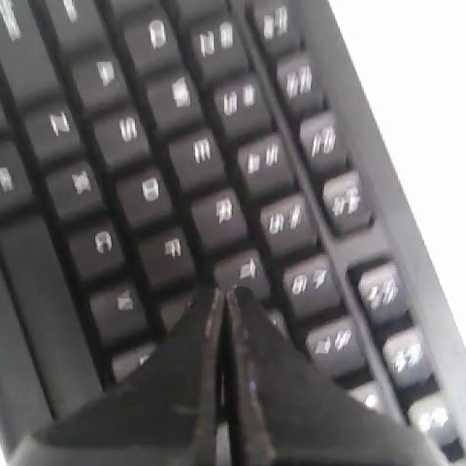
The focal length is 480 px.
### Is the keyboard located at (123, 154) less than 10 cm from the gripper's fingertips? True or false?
True

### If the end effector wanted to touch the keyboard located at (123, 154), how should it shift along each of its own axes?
Left by 3.1 cm, up by 3.9 cm, forward by 4.6 cm

